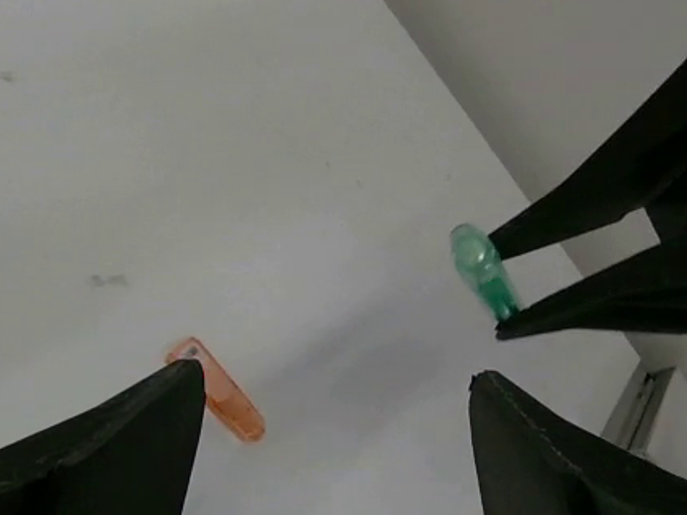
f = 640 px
Determine whether the spot at (605, 321) or the spot at (67, 379) is closer to the camera.
A: the spot at (605, 321) B: the spot at (67, 379)
A
